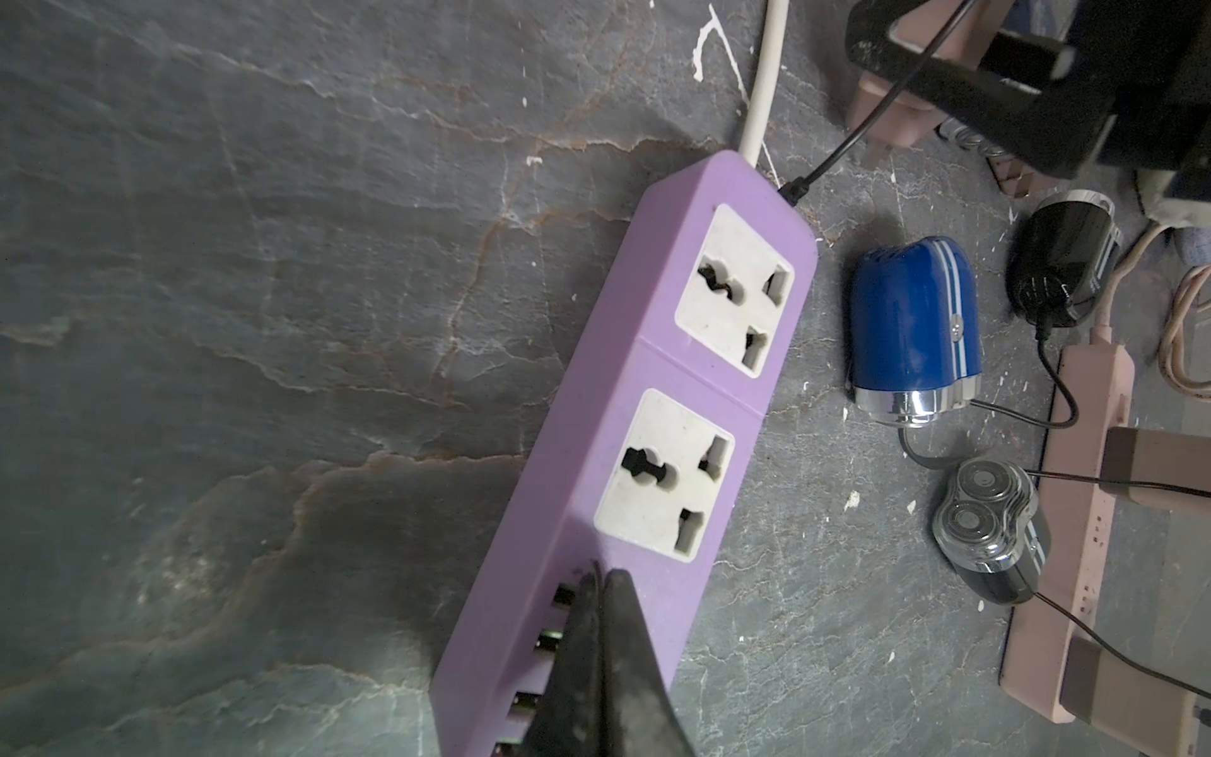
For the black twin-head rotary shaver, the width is 60 mm.
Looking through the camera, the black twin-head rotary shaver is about 205 mm away.
